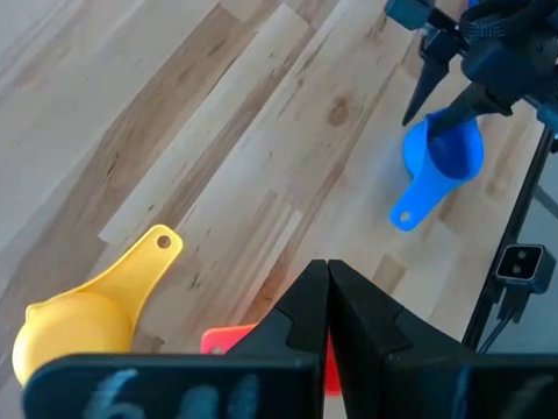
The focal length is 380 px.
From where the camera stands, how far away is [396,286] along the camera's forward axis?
1.239ft

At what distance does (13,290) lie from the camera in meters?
0.269

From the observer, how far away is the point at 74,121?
0.296 metres

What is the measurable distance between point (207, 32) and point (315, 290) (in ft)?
1.058

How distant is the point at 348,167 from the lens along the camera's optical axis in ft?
1.229

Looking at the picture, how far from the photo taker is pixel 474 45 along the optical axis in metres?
0.271

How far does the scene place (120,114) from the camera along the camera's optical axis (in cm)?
30.8

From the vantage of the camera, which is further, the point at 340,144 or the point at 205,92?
the point at 340,144

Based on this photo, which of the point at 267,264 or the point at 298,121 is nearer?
the point at 267,264

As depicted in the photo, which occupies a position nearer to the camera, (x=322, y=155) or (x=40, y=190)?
(x=40, y=190)

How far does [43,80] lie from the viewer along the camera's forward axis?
0.959 ft

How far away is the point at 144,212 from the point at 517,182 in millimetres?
436

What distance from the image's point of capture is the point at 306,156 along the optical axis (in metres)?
0.360

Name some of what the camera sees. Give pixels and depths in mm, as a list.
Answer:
- yellow cup (84, 326): 247 mm

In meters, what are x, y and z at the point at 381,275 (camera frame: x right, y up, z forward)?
(0.103, -0.066, 0.373)

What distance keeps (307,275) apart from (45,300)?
25.6 cm

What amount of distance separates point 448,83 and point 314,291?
0.437m

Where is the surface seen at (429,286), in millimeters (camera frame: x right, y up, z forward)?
(160, -82, 391)
